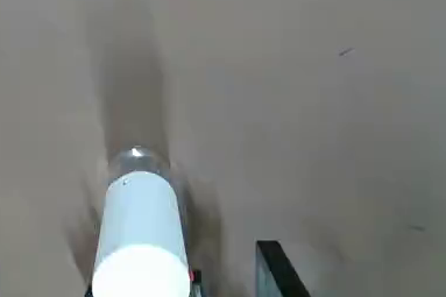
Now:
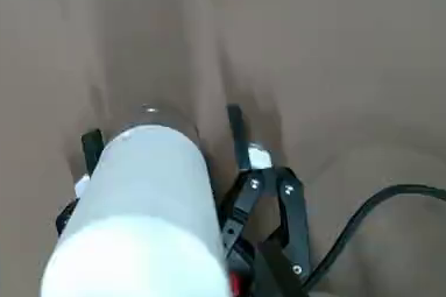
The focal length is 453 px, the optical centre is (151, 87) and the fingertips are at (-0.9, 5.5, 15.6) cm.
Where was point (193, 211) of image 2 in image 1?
[177, 242]
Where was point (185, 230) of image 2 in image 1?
[175, 256]
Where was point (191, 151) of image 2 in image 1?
[169, 193]
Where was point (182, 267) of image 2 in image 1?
[173, 278]
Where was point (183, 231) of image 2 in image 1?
[174, 259]
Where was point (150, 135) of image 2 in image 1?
[140, 180]
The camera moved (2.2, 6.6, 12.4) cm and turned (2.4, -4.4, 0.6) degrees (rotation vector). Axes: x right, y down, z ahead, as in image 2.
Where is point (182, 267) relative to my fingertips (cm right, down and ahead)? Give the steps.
Match in image 1: (173, 278)
Lens distortion: small, but the shift is too small to rely on once the turn is undone
Depth by eye ≈ 14.3 cm
Right of the camera = (x − centre x) × depth ÷ focal length = (182 − 151) × 14.3 ÷ 453 = 1.0 cm
Down from the camera = (y − centre y) × depth ÷ focal length = (267 − 87) × 14.3 ÷ 453 = 5.7 cm
Offset = (right, down, depth) − fingertips = (1.0, 5.7, 14.3) − (-0.9, 5.5, 15.6) = (1.9, 0.2, -1.3) cm
If I closed now, would that point be between the fingertips? yes
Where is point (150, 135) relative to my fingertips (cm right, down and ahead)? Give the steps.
Match in image 1: (140, 180)
Lens distortion: small
With the camera's turn undone = (140, 180) rotated by (-2.4, 4.4, -0.6) degrees = (176, 200)
Shift in y = 200 − 135 = 65 px
Pixels from centre = 200 − 87 = 113 px
Depth = (focal length × move down − pixels from centre × move ahead) ÷ shift = (453 × 6.6 − 113 × 12.4) ÷ 65 = (2989.8 − 1401.2) ÷ 65 = 1588.6 ÷ 65 = 24.4 cm
Right of the camera = (x − centre x) × depth ÷ focal length = (150 − 151) × 24.4 ÷ 453 = -0.1 cm
Down from the camera = (y − centre y) × depth ÷ focal length = (135 − 87) × 24.4 ÷ 453 = 2.6 cm
Offset = (right, down, depth) − fingertips = (-0.1, 2.6, 24.4) − (-0.9, 5.5, 15.6) = (0.8, -2.9, 8.8) cm
If I closed now, would that point be between the fingertips? no
